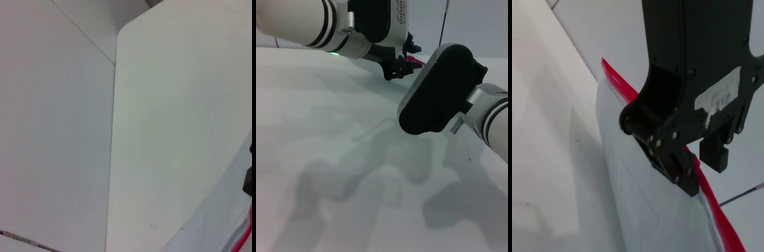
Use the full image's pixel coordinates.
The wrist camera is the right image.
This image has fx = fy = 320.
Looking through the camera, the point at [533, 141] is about 0.35 metres away.
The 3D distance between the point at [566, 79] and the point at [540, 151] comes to 0.14 metres.
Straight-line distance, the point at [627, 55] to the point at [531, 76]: 0.14 metres.
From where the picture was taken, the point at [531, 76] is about 0.40 metres away.
